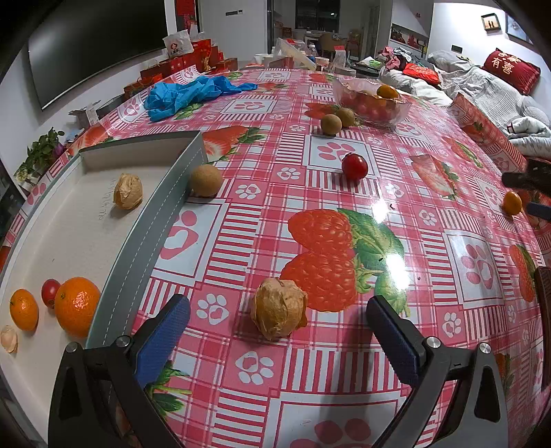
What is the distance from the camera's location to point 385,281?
0.121 meters

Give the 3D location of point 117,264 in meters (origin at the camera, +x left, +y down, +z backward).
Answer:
(0.085, 0.015, -0.088)

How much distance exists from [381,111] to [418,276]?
0.756 feet

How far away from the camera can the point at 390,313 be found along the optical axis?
0.084 metres

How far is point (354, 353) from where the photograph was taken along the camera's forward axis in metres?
0.097

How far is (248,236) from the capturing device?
0.463 ft

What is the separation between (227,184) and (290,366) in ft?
0.470

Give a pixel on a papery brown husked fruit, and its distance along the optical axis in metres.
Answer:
[278,307], 0.092 metres

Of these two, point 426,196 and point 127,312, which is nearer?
point 127,312

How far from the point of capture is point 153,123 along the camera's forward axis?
10.77 inches

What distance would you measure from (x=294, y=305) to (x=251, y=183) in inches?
4.43

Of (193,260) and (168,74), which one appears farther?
(168,74)

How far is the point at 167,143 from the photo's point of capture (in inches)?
6.85

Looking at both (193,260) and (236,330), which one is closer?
(236,330)

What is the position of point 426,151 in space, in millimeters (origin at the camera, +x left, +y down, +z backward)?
(-205, -117, -224)

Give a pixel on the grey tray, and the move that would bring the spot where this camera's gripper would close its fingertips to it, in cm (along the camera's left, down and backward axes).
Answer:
[137,220], offset (8.1, -4.3, 2.7)

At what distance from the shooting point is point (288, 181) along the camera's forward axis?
0.573 feet

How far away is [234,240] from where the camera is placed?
0.457 feet

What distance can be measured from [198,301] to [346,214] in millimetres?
119
